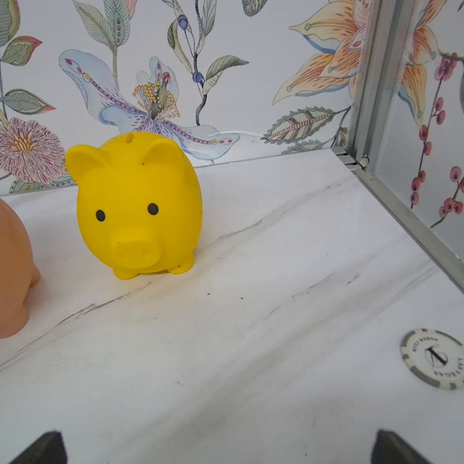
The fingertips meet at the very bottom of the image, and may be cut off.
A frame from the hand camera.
- What is the projected distance from the fingertips to the grey poker chip at pixel (x=437, y=359) along the approach direction in centimeters?
- Roughly 9.8 centimetres.
- How far sideways must you move the gripper to be aligned with the grey poker chip at pixel (x=437, y=359) in centimeters?
- Right 14.1 centimetres.
